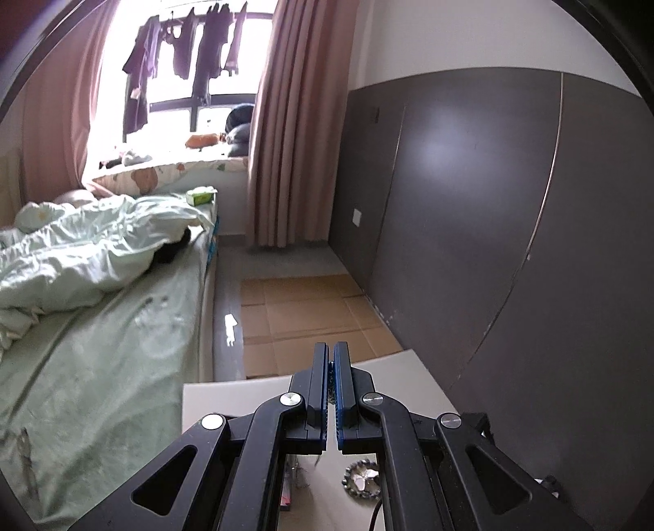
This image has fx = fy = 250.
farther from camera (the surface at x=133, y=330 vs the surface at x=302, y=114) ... the surface at x=302, y=114
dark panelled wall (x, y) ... x=511, y=225
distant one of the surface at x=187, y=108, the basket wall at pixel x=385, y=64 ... not in view
